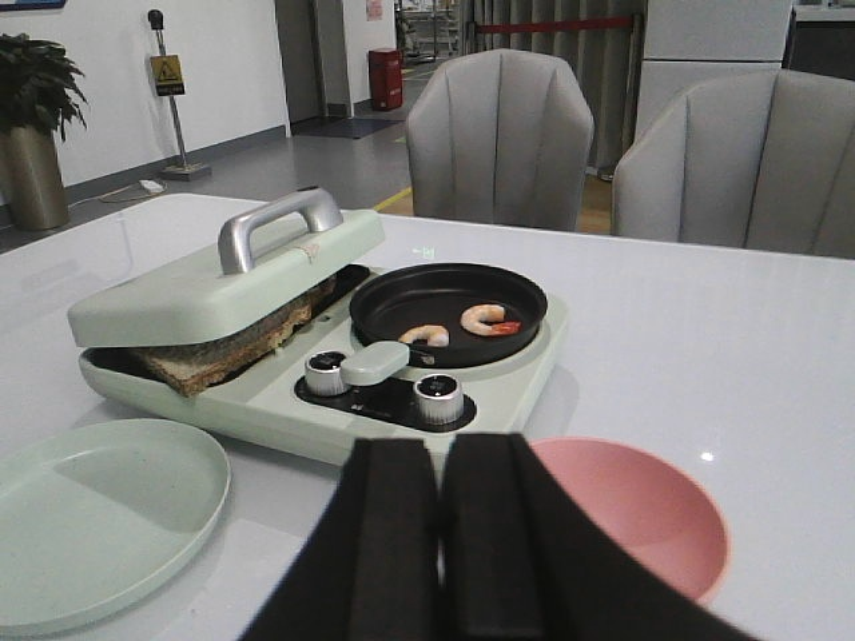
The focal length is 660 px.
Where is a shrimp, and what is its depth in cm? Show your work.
Pixel: (434, 334)
Endpoints: (401, 335), (448, 335)
Size in pixels = 448 − 401 = 47 px
True size ≈ 3.9 cm
Depth = focal length × true size ÷ size in pixels = 660 × 3.9 ÷ 47 = 54.8 cm
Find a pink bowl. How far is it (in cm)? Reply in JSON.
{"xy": [645, 504], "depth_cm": 39.5}
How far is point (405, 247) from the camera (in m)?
0.89
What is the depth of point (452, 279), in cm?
61.3
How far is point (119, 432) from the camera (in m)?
0.50
